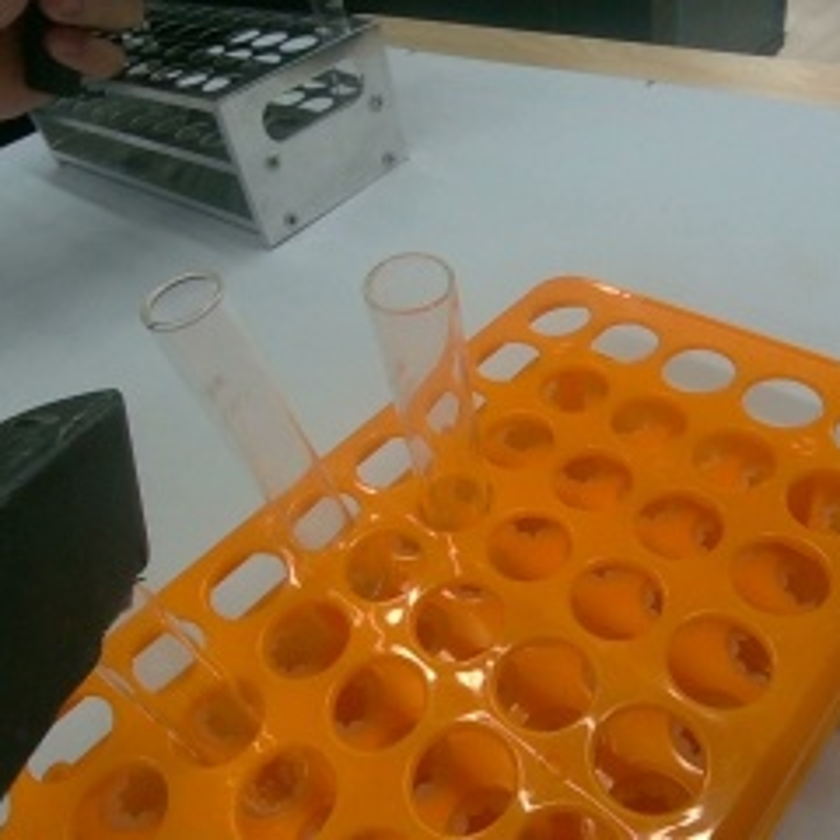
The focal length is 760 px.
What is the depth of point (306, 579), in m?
0.167
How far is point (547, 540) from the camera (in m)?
0.168
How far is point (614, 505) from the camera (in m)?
0.172
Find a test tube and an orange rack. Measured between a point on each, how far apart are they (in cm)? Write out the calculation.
Test tube: at (442, 418), depth ≈ 14.3 cm
Orange rack: at (579, 670), depth ≈ 14.4 cm
Difference across the image ≈ 5.4 cm
Depth difference = 14.4 − 14.3 = 0.1 cm
Distance = √(difference across the image² + depth difference²) = √(5.4² + 0.1²) = 5.4 cm
